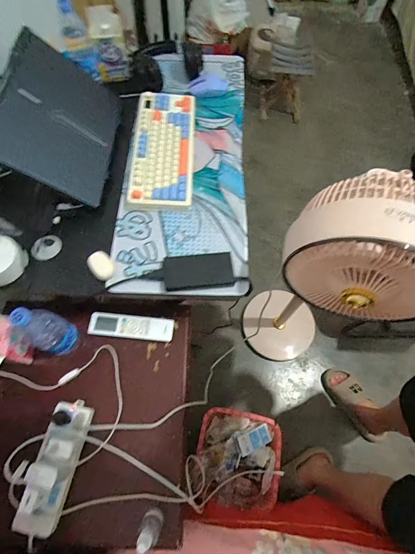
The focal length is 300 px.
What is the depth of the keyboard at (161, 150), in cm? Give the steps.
Opposite edges: (164, 93), (158, 207)
Actual size across the view ≈ 28.9 cm
Size in pixels = √((164 - 158)² + (207 - 93)²) = 114 px
Distance = focal length × actual size / size in pixels = 300 × 28.9 / 114 = 76.1 cm
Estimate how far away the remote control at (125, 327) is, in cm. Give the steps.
Opposite edges: (88, 323), (173, 331)
Actual size across the view ≈ 20.2 cm
Size in pixels = √((173 - 88)² + (331 - 323)²) = 85 px
Distance = focal length × actual size / size in pixels = 300 × 20.2 / 85 = 71.3 cm
